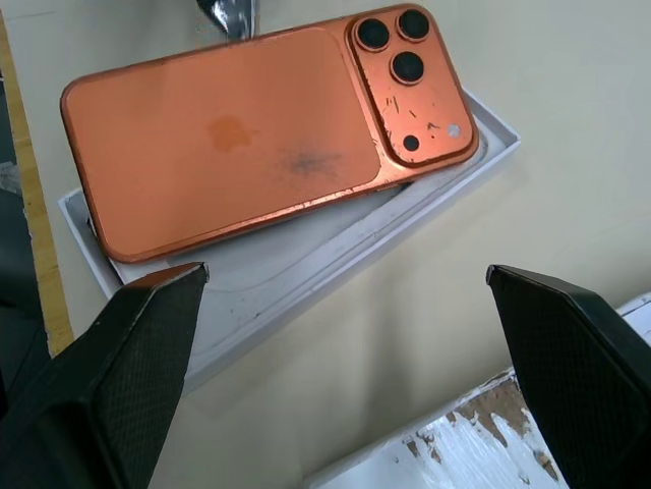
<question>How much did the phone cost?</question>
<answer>Can't tell from the photo.</answer>
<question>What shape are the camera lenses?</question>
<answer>Round</answer>
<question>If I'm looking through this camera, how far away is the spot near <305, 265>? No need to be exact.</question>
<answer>164 millimetres</answer>
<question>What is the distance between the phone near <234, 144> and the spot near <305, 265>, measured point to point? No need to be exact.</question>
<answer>55 millimetres</answer>
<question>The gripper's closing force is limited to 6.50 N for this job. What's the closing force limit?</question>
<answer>The closing force limit is 6.50 N.</answer>
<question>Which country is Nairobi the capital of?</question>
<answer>Nairobi is the capital of Kenya.</answer>
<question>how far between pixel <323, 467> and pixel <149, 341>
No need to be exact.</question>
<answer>100 millimetres</answer>
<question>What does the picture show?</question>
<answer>An orange phone with three camera lenses rests on a shallow white tray on a pale surface, with two dark gripper fingers in the foreground and a worn white object at the lower right.</answer>
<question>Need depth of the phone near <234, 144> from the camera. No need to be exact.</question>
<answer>151 millimetres</answer>
